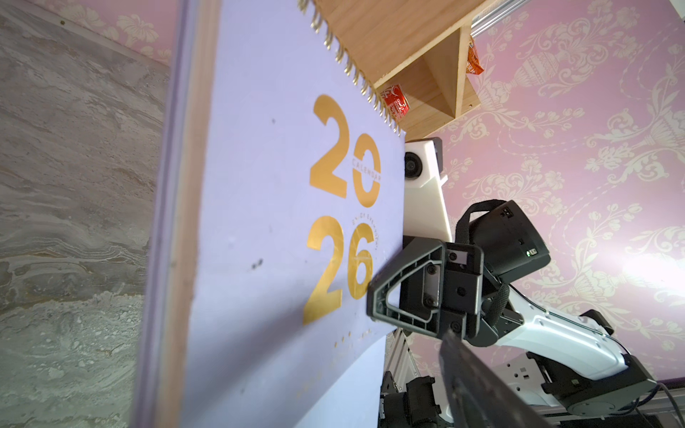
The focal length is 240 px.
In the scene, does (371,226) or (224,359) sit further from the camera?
(371,226)

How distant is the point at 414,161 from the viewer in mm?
187

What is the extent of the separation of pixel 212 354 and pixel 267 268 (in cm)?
2.0

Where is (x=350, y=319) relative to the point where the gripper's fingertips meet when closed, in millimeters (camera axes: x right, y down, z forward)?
(5, -1, 20)

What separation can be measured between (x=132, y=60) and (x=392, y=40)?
0.403 metres

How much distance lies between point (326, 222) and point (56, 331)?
0.934 ft

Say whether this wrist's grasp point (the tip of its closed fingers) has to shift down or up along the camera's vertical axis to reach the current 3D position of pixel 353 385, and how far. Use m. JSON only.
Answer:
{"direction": "down", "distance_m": 0.035}

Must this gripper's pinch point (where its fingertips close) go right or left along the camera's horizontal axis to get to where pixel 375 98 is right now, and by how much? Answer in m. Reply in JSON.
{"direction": "right", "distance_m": 0.019}

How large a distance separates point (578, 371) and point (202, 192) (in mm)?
470

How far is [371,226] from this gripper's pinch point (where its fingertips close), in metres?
0.059

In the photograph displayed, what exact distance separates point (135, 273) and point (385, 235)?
291 mm

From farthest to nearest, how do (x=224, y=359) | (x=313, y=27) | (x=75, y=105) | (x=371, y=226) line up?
1. (x=75, y=105)
2. (x=371, y=226)
3. (x=313, y=27)
4. (x=224, y=359)

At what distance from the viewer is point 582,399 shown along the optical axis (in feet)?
1.074

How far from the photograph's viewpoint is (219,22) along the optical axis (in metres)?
0.047

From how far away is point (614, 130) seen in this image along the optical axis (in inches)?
24.01

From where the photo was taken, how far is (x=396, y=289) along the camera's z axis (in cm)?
15.9

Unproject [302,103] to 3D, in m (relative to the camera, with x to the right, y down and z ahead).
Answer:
(-0.011, -0.029, 0.069)

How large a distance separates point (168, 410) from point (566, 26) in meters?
1.004

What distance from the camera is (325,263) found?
9.2cm

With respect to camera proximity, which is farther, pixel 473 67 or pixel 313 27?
pixel 473 67

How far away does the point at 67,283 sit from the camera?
22.5cm

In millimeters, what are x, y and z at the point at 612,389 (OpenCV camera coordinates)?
(347, 214, 304)

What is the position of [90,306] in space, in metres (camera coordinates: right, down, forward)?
(-0.241, 0.087, 0.232)

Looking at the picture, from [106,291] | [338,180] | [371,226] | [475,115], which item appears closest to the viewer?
[338,180]

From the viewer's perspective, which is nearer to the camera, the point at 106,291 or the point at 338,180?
the point at 338,180

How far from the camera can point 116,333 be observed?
0.783ft

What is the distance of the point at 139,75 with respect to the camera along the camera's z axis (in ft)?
1.243
